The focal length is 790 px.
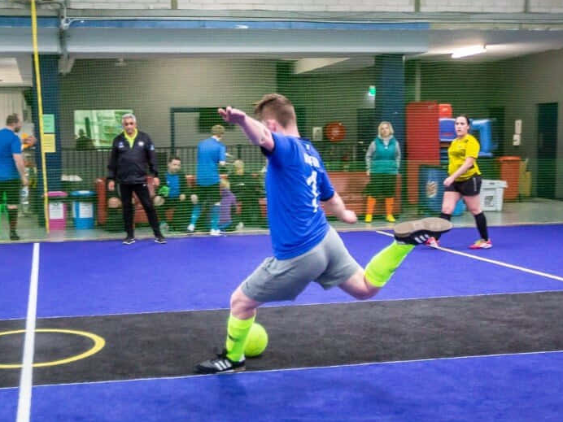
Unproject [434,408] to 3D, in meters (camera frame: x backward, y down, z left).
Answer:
(-4.67, 1.15, -0.89)

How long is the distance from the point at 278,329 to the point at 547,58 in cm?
1683

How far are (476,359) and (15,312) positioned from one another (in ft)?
13.7

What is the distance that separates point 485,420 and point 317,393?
999 millimetres

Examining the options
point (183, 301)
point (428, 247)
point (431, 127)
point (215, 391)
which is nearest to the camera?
point (215, 391)

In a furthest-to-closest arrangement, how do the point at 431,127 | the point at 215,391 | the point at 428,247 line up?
the point at 431,127 → the point at 428,247 → the point at 215,391

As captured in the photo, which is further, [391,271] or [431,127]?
[431,127]

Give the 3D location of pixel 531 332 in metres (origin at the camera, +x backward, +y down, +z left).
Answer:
(-6.52, 0.98, -1.98)

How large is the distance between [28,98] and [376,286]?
1540 cm

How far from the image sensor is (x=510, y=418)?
4.52 metres

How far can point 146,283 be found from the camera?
8871 mm

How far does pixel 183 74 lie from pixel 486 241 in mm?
11425

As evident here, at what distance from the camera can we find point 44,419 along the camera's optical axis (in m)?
4.37

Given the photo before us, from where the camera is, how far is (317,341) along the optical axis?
6255 mm

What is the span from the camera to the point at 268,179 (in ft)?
16.6

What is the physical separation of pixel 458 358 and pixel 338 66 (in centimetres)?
1493

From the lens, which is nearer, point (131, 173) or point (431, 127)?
point (131, 173)

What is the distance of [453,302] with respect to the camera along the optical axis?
7.76 meters

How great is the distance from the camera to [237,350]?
5400 millimetres

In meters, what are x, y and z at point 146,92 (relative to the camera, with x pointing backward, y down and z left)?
(-20.80, -3.16, 3.61)

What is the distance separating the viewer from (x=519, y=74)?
2246cm

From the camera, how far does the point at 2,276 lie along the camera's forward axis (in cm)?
931
